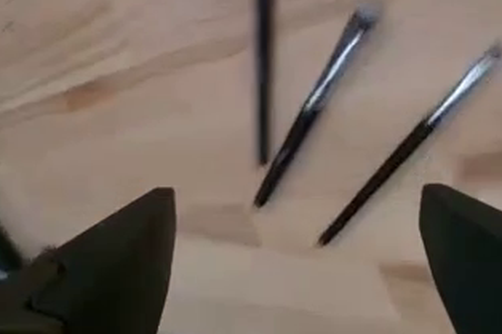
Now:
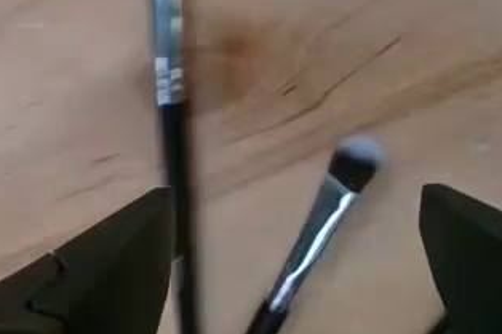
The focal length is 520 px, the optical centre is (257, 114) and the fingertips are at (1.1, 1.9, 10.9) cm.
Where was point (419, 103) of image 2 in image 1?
out of view
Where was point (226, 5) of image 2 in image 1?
out of view
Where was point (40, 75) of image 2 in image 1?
out of view
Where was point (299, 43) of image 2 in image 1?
out of view
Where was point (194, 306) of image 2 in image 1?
[267, 95]
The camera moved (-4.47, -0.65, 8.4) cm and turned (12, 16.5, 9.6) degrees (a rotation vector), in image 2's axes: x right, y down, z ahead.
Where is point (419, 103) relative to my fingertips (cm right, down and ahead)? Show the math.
Match in image 1: out of view, so can't triangulate
Depth by eye ~ 11.7 cm
Right of the camera = (x - centre x) * depth / focal length = (419 - 257) * 11.7 / 520 = 3.6 cm
Down from the camera = (y - centre y) * depth / focal length = (103 - 114) * 11.7 / 520 = -0.2 cm
Offset = (right, down, depth) - fingertips = (3.6, -0.2, 11.7) - (1.1, 1.9, 10.9) = (2.5, -2.1, 0.8) cm
If I closed now, would that point be between the fingertips? maybe
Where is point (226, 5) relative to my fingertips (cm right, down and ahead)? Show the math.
Match in image 1: out of view, so can't triangulate
Depth by eye ~ 11.7 cm
Right of the camera = (x - centre x) * depth / focal length = (226 - 257) * 11.7 / 520 = -0.7 cm
Down from the camera = (y - centre y) * depth / focal length = (5 - 114) * 11.7 / 520 = -2.5 cm
Offset = (right, down, depth) - fingertips = (-0.7, -2.5, 11.7) - (1.1, 1.9, 10.9) = (-1.8, -4.4, 0.8) cm
If I closed now, would that point be between the fingertips? no
